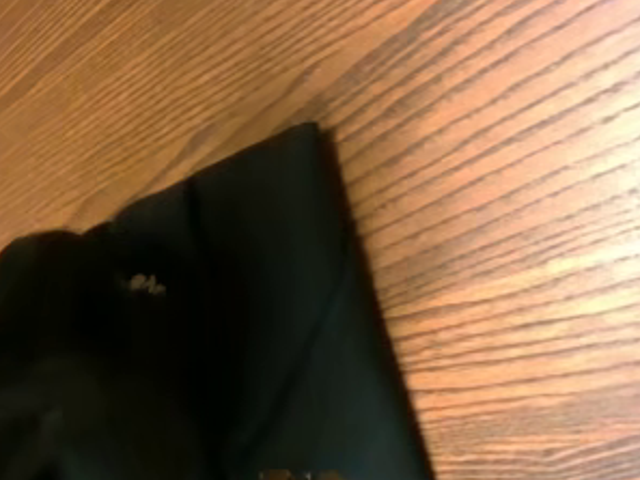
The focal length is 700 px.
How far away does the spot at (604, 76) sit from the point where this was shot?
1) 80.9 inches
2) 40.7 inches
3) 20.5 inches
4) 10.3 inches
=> 4
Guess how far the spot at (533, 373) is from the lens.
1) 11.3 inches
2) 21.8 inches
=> 1
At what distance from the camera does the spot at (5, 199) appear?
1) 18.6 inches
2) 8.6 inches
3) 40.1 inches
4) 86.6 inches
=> 1
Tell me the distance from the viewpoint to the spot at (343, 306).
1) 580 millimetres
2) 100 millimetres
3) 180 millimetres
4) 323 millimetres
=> 4
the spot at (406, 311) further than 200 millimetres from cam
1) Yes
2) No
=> 1
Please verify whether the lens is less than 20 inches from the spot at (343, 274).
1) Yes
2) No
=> 1
